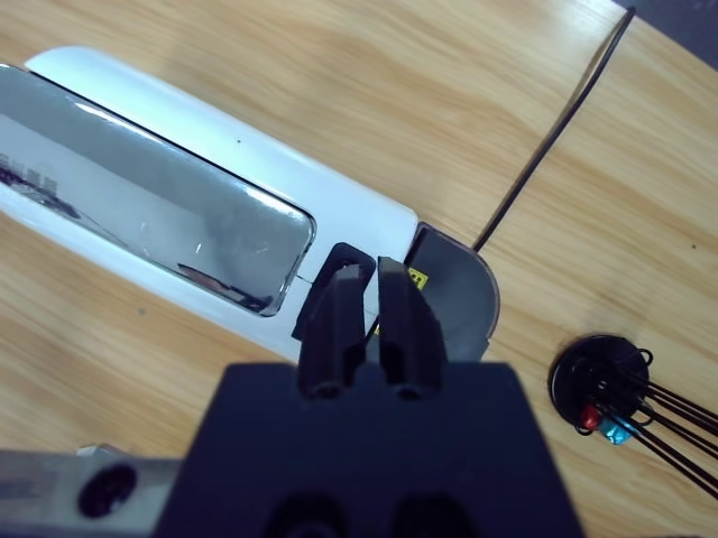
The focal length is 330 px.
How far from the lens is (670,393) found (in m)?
0.375

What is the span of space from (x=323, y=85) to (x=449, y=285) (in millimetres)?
272

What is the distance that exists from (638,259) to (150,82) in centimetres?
45.5

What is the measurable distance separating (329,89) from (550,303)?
0.330 metres

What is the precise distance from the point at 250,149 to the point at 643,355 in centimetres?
45.1

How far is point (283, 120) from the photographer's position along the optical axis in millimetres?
349

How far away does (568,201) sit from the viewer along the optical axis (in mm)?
355

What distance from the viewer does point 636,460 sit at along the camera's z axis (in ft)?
1.275

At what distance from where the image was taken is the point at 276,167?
149 millimetres

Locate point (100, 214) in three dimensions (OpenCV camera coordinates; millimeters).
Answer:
(-116, -30, 143)

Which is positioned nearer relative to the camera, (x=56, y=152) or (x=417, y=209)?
(x=56, y=152)

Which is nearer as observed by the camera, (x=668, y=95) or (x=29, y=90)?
(x=29, y=90)

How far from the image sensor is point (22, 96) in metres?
0.136

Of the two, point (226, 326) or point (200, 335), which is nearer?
point (226, 326)

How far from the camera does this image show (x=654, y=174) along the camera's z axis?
0.351 metres

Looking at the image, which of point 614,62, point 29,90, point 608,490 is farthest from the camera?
point 608,490

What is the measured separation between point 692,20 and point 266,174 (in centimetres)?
49.6

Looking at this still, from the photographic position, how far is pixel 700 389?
14.87 inches

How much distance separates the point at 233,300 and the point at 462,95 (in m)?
0.325

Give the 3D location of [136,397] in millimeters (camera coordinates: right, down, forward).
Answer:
(-266, 130, 380)

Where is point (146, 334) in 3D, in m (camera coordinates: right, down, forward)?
(-0.248, 0.056, 0.372)

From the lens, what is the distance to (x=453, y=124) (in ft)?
1.143

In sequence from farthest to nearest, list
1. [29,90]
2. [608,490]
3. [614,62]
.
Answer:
[608,490] → [614,62] → [29,90]
